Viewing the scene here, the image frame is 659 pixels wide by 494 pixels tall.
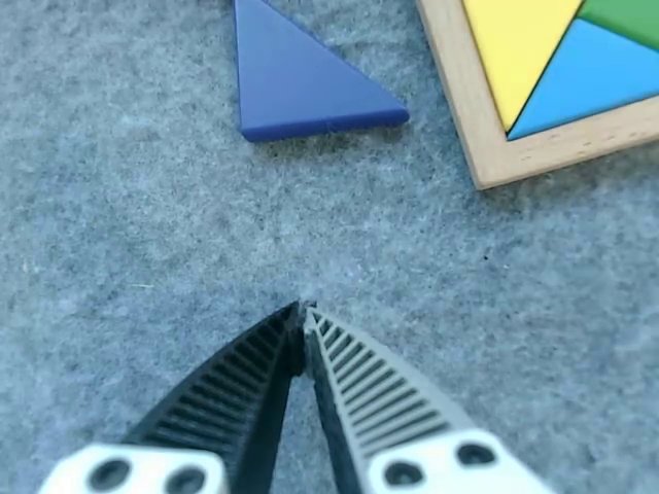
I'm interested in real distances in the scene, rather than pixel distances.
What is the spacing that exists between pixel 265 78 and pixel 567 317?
104 millimetres

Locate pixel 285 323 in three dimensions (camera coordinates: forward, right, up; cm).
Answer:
(12.0, -1.2, -2.0)

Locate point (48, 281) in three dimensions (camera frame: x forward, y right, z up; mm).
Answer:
(150, -91, -12)

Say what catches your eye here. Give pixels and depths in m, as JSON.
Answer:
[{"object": "dark blue triangle", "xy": [300, 77], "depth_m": 0.129}]

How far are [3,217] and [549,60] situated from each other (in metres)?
0.172

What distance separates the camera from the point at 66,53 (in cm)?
15.4

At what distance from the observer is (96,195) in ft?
0.489

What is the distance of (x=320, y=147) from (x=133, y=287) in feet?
0.237

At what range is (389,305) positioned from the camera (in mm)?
130

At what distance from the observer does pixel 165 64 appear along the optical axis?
0.147 meters

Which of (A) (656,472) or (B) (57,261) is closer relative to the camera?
(A) (656,472)

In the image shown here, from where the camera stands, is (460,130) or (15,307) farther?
(15,307)

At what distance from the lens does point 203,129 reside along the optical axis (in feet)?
0.471

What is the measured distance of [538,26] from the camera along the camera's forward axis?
4.60 inches

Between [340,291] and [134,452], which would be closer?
[134,452]

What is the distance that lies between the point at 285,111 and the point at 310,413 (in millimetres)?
84

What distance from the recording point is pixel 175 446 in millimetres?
79

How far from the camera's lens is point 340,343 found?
4.29 inches
